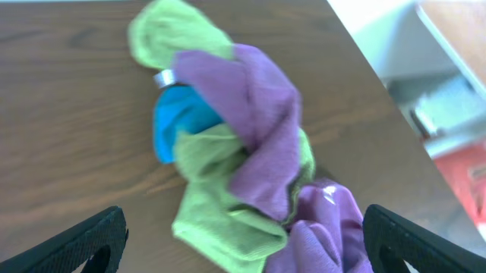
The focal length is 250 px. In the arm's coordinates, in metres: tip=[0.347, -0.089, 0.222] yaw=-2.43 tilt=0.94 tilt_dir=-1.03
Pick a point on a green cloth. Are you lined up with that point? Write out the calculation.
Green cloth: pixel (222, 227)
Going straight down, the gripper lands at: (195, 253)
Error right in the image ≈ 0.028 m
Error up in the image ≈ 0.028 m
Image right, in the arm's axes = (cos(yaw), sin(yaw)) = (cos(-2.43), sin(-2.43)) = (-0.757, -0.653)
Image up, in the arm's axes = (-sin(yaw), cos(yaw)) = (0.653, -0.757)
Move = error right · image right + error up · image up = 0.028 · (-0.757, -0.653) + 0.028 · (0.653, -0.757) = (-0.003, -0.039) m
Target = tip + move = (0.347, -0.089) + (-0.003, -0.039) = (0.344, -0.128) m
Distance to move = √((-0.003)² + (-0.039)²) = 0.039 m
Lined up (within 0.02 m)? 0.039 ≥ 0.02, so no
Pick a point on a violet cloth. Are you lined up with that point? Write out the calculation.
Violet cloth: pixel (244, 86)
Going straight down, the gripper lands at: (195, 253)
Error right in the image ≈ 0.038 m
Error up in the image ≈ 0.192 m
Image right, in the arm's axes = (cos(yaw), sin(yaw)) = (cos(-2.43), sin(-2.43)) = (-0.757, -0.653)
Image up, in the arm's axes = (-sin(yaw), cos(yaw)) = (0.653, -0.757)
Move = error right · image right + error up · image up = 0.038 · (-0.757, -0.653) + 0.192 · (0.653, -0.757) = (0.097, -0.170) m
Target = tip + move = (0.347, -0.089) + (0.097, -0.170) = (0.444, -0.259) m
Distance to move = √(0.097² + (-0.170)²) = 0.196 m
Lined up (within 0.02 m)? 0.196 ≥ 0.02, so no
